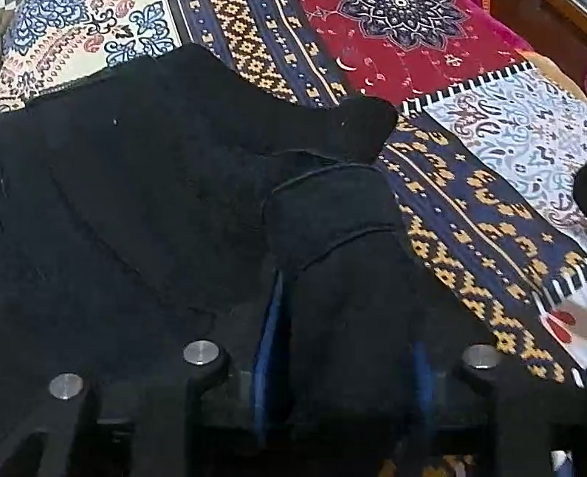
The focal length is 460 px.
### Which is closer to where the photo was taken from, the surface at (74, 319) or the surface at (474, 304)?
the surface at (74, 319)

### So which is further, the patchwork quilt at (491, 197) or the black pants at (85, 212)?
the patchwork quilt

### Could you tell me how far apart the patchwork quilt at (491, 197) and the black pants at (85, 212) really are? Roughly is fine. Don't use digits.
nineteen centimetres

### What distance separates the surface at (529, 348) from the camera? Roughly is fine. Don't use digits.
fifteen centimetres

